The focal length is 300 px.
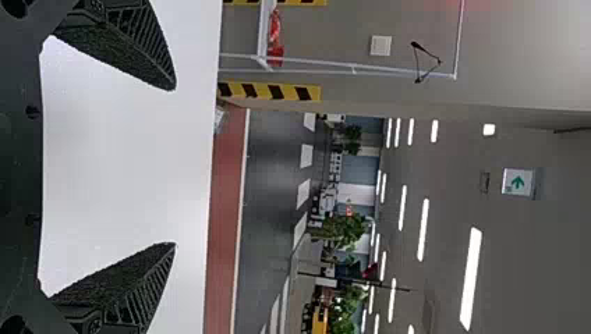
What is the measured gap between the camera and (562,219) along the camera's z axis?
2277 mm

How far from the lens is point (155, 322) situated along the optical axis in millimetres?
378

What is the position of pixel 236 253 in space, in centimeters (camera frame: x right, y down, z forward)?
(-60.7, 90.5, 308.5)

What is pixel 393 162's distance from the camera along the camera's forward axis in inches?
402.65

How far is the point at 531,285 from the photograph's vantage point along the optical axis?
254.1 centimetres

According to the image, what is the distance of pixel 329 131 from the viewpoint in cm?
1188.5

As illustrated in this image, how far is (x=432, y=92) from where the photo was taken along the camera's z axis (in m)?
1.856

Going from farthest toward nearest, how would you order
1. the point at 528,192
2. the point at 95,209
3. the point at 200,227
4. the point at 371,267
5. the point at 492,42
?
the point at 371,267, the point at 528,192, the point at 492,42, the point at 200,227, the point at 95,209

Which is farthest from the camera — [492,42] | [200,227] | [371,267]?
[371,267]

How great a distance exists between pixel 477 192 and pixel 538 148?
1.254 m

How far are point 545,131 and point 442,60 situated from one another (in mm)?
1484

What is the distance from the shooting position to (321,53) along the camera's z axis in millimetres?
1969

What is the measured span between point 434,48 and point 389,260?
8385mm

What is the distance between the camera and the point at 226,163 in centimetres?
268.6

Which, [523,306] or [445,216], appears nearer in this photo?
[523,306]

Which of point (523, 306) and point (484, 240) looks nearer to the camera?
point (523, 306)

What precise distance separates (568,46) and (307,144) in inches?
218.16

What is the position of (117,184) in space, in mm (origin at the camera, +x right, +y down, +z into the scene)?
(-177, 19, 299)

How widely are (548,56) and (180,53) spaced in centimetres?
216.1

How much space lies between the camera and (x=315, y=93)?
199.5 centimetres

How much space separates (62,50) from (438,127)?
20.547 feet

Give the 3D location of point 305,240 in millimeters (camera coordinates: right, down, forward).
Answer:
(267, 1933, 7838)

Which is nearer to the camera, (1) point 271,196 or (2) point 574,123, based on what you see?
(2) point 574,123
